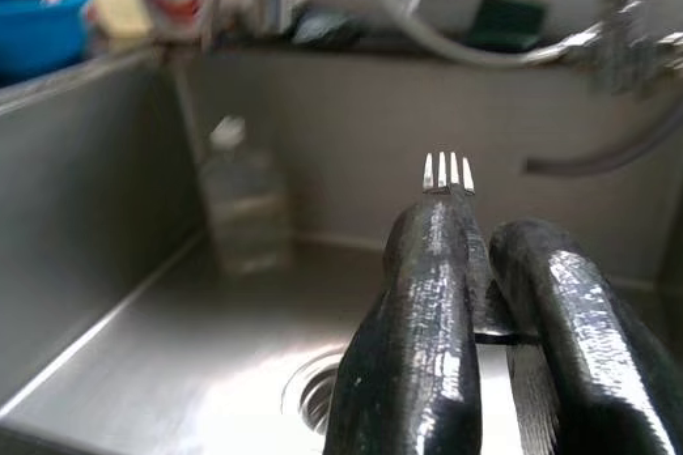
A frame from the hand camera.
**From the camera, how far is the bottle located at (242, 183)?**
Measured from the camera, the bottle located at (242, 183) is 0.521 m away.

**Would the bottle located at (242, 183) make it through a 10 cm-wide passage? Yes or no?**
Yes

